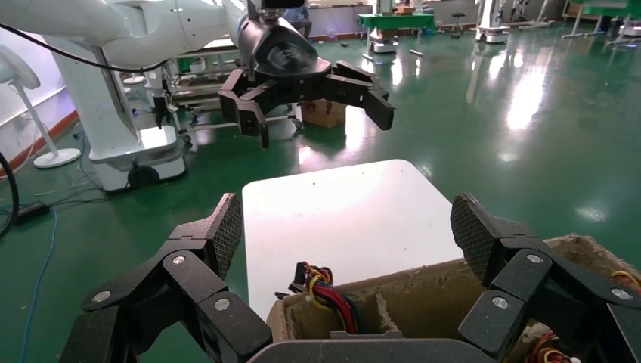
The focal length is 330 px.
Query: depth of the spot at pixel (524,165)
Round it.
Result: 8 ft
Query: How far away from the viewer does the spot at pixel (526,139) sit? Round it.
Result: 9 ft
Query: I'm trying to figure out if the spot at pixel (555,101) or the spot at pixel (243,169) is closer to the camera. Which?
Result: the spot at pixel (243,169)
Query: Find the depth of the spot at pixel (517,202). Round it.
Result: 7 ft
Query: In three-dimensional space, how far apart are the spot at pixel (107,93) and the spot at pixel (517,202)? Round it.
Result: 9 ft
